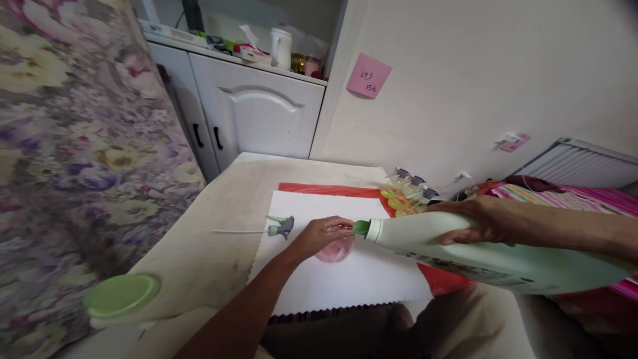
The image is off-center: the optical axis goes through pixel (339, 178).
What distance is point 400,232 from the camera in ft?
0.836

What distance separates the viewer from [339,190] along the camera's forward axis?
63.2cm

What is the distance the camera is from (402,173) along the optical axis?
2.031 ft

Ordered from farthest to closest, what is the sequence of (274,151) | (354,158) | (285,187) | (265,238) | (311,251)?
(354,158)
(274,151)
(285,187)
(265,238)
(311,251)

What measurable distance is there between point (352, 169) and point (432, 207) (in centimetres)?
59.1

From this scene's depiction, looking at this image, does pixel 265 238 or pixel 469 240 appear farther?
pixel 265 238

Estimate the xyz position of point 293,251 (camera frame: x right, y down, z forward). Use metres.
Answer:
(-0.076, 0.160, 0.266)

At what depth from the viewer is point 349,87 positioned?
0.607m

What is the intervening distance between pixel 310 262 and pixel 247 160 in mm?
561

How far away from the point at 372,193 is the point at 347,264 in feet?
1.267

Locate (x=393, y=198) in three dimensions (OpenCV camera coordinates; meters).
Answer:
(0.212, 0.107, 0.647)

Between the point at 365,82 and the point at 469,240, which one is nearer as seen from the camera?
the point at 469,240

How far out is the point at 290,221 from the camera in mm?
431

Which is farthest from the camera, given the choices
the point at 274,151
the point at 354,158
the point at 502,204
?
the point at 354,158

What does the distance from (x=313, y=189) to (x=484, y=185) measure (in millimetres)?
1374

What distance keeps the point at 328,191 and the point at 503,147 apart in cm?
122.4

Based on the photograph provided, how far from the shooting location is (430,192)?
18.69 inches

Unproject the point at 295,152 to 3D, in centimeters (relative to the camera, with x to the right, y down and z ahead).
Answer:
(-21.9, -16.8, 79.8)

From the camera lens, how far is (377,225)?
0.935ft

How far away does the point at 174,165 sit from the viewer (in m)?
0.393

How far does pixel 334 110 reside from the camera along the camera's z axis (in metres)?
0.678

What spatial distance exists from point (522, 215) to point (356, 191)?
20.17 inches

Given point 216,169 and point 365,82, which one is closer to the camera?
point 365,82
